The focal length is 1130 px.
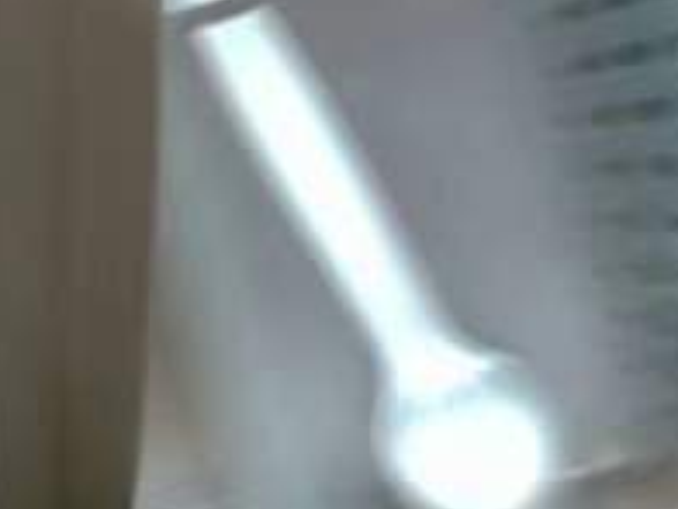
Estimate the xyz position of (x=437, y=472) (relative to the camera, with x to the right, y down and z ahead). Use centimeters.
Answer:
(2.5, 6.0, 32.7)

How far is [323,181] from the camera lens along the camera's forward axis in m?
0.31

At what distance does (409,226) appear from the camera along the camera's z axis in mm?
321

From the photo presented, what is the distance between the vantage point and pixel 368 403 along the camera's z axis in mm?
322

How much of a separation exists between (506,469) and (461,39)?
0.387 ft

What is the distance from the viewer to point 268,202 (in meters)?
0.31

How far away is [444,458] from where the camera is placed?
32.7cm

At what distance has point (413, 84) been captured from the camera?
318 mm

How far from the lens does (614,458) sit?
1.123 feet

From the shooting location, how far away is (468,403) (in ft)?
1.08

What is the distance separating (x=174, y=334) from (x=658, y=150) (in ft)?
0.42

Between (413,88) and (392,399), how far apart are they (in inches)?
3.35

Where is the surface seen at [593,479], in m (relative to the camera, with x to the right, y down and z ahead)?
(0.067, 0.062, 0.341)

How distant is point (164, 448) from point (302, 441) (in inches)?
1.50

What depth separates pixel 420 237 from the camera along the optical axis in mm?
322

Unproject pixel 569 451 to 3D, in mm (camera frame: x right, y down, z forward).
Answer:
(60, 54, 338)
